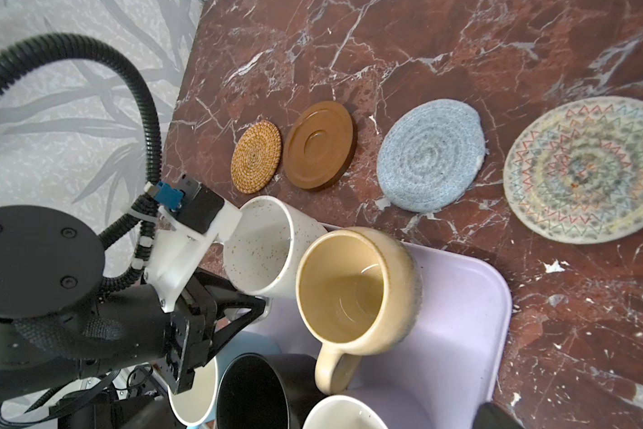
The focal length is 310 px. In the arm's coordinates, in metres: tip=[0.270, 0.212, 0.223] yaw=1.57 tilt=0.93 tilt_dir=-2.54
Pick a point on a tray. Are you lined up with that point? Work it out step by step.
Tray: pixel (473, 296)
Going straight down, the gripper lands at: (464, 357)
Error right in the image ≈ 0.013 m
Error up in the image ≈ 0.047 m
Image right, in the arm's axes = (cos(yaw), sin(yaw)) = (cos(1.57), sin(1.57)) = (0.001, 1.000)
Image up, in the arm's axes = (-sin(yaw), cos(yaw)) = (-1.000, 0.001)
Move = error right · image right + error up · image up = 0.013 · (0.001, 1.000) + 0.047 · (-1.000, 0.001) = (-0.047, 0.013) m
Target = tip + move = (0.270, 0.212) + (-0.047, 0.013) = (0.223, 0.225) m
Length of the move = √((-0.047)² + 0.013²) = 0.049 m
Lined up (within 0.02 m)? 0.049 ≥ 0.02, so no
